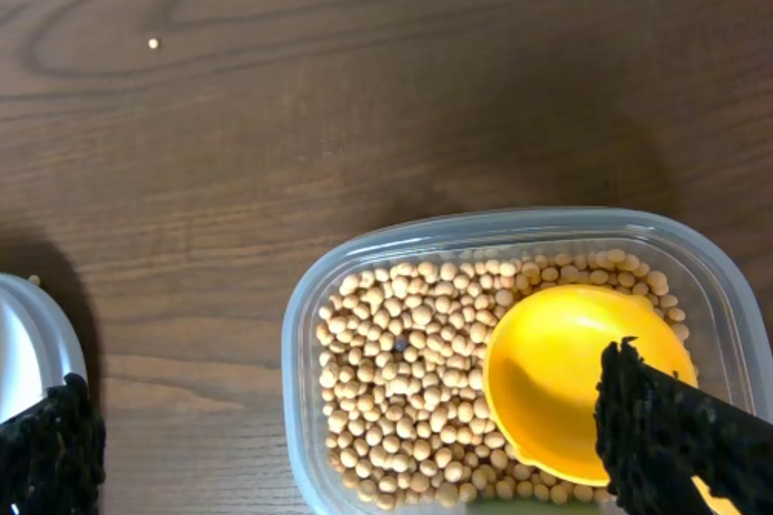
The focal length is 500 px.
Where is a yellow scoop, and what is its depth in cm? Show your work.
Pixel: (558, 328)
Edge pixels: (513, 446), (645, 300)
Size in the image = sqrt((645 - 513)**2 + (446 - 300)**2) = 197 px
True size ~ 6.7 cm
Depth = focal length * true size / size in the image = 500 * 6.7 / 197 = 17.0 cm
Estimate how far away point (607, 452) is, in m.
0.083
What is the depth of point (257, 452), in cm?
26.4
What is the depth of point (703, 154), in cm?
22.8
